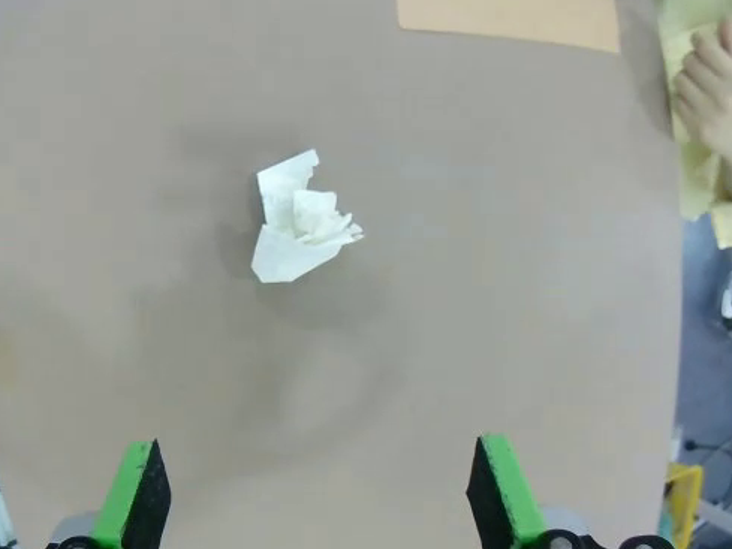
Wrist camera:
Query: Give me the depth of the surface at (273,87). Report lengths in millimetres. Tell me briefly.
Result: The surface at (273,87) lies at roughly 345 mm from the camera.
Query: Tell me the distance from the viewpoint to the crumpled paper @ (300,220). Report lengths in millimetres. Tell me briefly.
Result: Seen from the camera, the crumpled paper @ (300,220) lies at a depth of 342 mm.
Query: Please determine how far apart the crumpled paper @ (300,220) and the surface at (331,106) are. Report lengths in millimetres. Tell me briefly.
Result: The straight-line distance between the crumpled paper @ (300,220) and the surface at (331,106) is 83 mm.
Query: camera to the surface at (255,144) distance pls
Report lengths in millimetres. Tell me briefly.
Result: The surface at (255,144) lies at roughly 345 mm from the camera.
